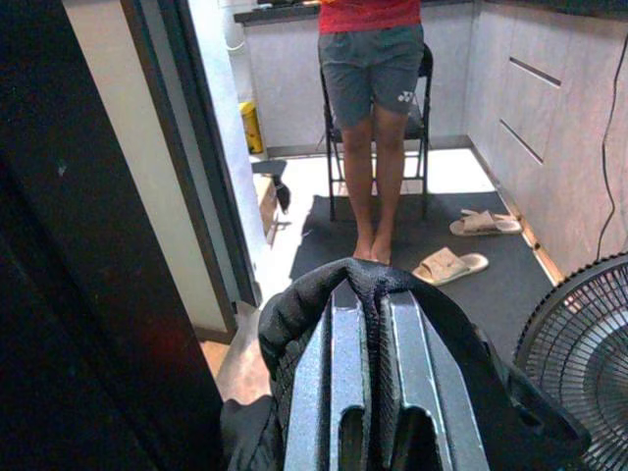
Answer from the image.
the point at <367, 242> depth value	136.7 cm.
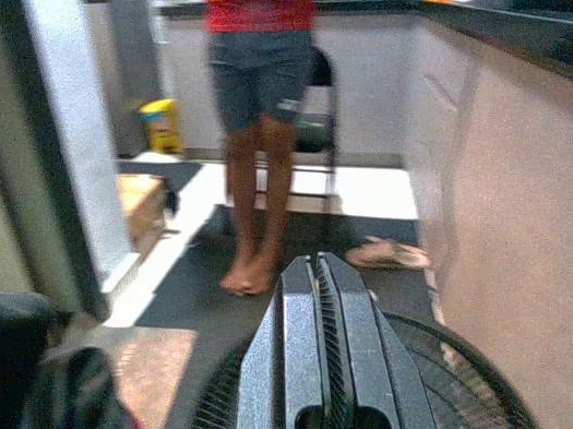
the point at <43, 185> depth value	98.7 cm.
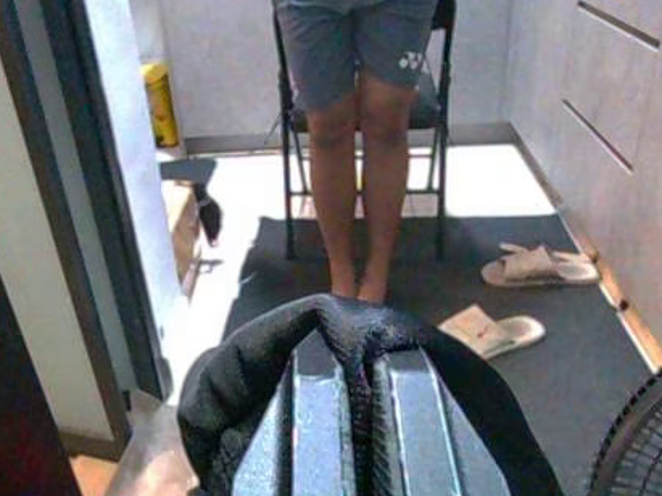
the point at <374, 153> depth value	134.7 cm.
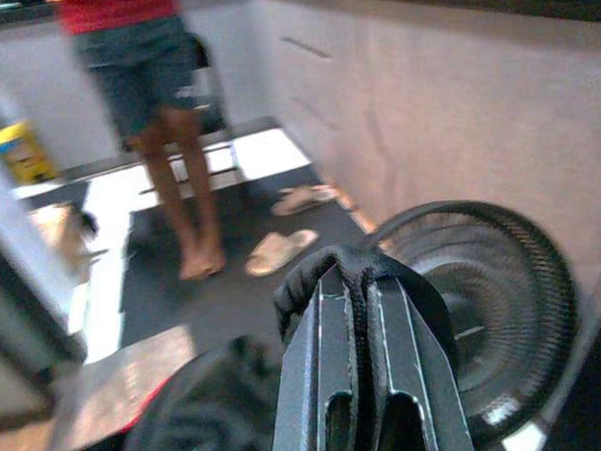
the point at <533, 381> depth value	51.8 cm.
